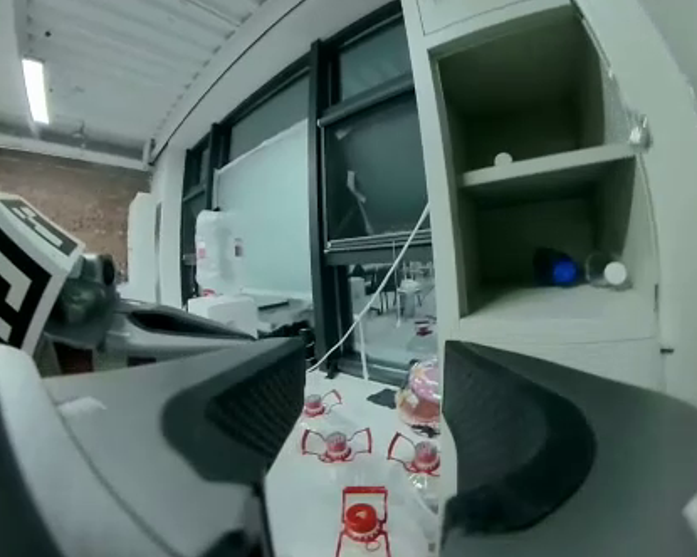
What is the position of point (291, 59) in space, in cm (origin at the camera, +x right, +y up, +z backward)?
(-49.4, 164.8, -148.9)

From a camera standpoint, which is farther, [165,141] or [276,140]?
[165,141]

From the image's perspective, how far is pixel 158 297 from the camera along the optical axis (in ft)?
9.791

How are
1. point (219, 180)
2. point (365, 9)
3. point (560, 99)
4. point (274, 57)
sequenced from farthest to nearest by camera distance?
point (219, 180)
point (274, 57)
point (365, 9)
point (560, 99)

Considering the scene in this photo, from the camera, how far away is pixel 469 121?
559 millimetres

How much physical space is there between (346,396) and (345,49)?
2.166m

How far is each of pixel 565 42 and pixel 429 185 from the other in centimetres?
36.8

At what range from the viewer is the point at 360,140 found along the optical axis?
1314 millimetres

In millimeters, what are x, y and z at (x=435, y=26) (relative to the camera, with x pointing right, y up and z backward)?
(134, 396, -262)

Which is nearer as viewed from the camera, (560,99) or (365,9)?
(560,99)

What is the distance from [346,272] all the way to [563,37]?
1427mm

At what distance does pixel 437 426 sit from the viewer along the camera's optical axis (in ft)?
2.671

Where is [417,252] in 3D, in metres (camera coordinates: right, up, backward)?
(0.300, 0.108, -1.081)

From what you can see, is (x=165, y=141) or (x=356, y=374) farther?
(x=165, y=141)

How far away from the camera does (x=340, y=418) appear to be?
1.037 metres

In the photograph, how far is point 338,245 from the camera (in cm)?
136.3

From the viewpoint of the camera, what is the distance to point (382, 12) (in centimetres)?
101.3

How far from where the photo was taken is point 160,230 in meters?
2.851

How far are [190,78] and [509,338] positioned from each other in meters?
3.144

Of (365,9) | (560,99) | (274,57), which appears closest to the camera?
(560,99)

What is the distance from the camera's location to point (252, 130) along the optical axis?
81.94 inches

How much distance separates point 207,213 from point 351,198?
32.31 inches

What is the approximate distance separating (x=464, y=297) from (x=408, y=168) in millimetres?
1029
